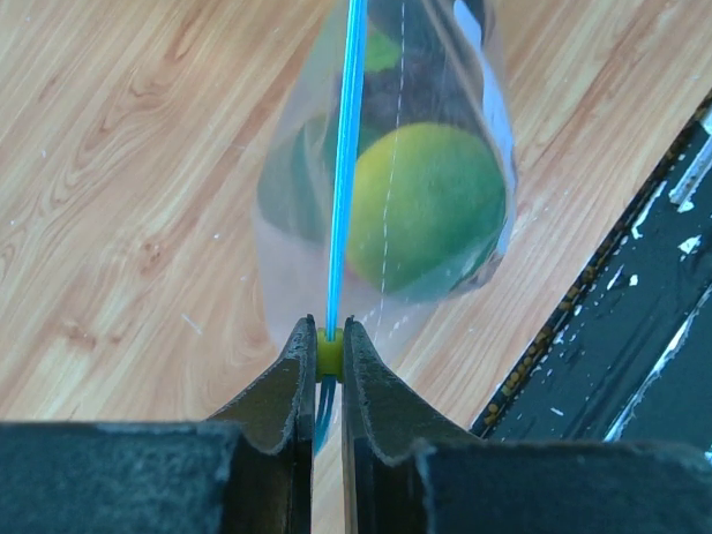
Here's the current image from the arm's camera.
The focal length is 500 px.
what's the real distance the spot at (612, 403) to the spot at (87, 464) 374 millimetres
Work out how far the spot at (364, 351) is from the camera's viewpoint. 118 millimetres
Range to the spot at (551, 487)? 32 millimetres
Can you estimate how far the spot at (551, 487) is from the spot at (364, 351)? 87 millimetres
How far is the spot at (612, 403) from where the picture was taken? 343 millimetres
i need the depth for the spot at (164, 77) 406 millimetres
